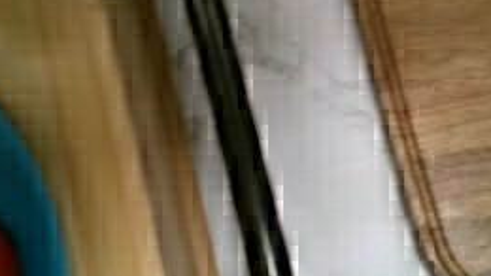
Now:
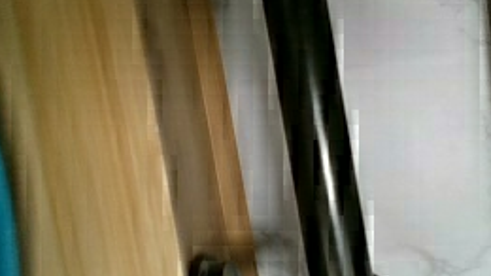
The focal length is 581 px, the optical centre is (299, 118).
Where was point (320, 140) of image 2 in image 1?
[258, 219]
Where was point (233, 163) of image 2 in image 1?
[208, 254]
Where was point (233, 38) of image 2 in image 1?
[205, 163]
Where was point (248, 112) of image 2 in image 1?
[218, 216]
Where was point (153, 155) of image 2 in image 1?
[147, 227]
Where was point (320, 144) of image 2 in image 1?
[258, 221]
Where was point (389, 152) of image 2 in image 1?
[326, 238]
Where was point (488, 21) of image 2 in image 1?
[386, 136]
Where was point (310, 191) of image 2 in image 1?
[254, 255]
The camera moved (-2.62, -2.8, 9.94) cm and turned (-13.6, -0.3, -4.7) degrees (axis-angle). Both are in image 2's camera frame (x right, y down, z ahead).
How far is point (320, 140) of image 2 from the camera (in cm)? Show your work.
Same point in image 1: (258, 219)
Lens distortion: small
With the camera's turn undone = (258, 219) rotated by (13.6, 0.3, 4.7) degrees = (259, 77)
Disparity in y = 77 - 140 = -63 px
Pixels from centre = 77 - 118 = -41 px
Depth = (focal length * move down - pixels from centre * move ahead) / disparity = (581 * (-2.8) - (-41) * 9.94) / (-63) = (-1626.8 - (-407.54)) / (-63) = -1219.26 / (-63) = 19.4 cm
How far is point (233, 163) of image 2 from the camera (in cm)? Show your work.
Same point in image 1: (208, 254)
Lens distortion: small
With the camera's turn undone = (208, 254) rotated by (13.6, 0.3, 4.7) degrees = (208, 106)
Disparity in y = 106 - 163 = -57 px
Pixels from centre = 106 - 118 = -12 px
Depth = (focal length * move down - pixels from centre * move ahead) / disparity = (581 * (-2.8) - (-12) * 9.94) / (-57) = (-1626.8 - (-119.28)) / (-57) = -1507.52 / (-57) = 26.4 cm
